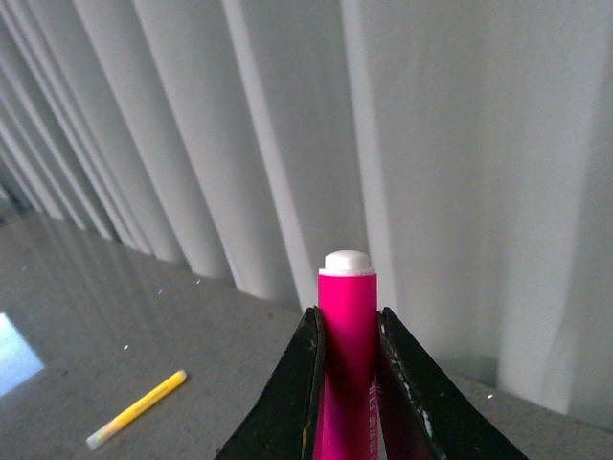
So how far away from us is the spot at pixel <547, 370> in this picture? 0.379 m
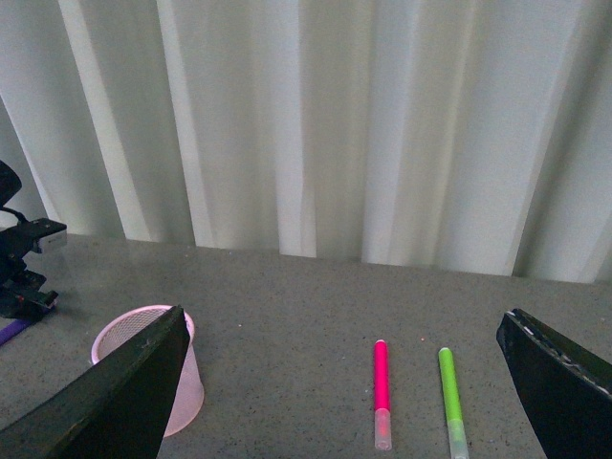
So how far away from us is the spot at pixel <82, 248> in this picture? 0.695 m
